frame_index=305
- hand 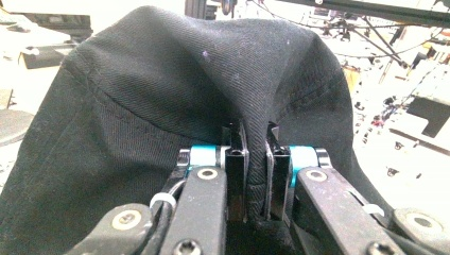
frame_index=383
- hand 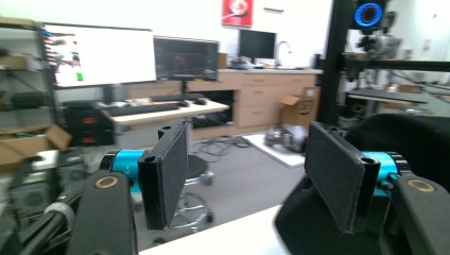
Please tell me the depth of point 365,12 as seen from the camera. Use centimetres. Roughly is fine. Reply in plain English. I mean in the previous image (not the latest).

Looks like 71 cm.

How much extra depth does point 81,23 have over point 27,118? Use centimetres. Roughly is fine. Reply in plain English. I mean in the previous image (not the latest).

Close to 132 cm.

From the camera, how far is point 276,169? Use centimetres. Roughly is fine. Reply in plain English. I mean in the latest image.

Somewhere near 223 cm.

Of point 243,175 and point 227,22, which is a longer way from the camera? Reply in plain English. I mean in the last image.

Point 227,22, I'd say.

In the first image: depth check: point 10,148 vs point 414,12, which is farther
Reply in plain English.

The more distant is point 10,148.

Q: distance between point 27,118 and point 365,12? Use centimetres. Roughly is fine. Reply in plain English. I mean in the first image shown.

approx 130 cm

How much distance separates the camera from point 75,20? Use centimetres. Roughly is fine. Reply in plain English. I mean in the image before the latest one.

Roughly 219 cm.

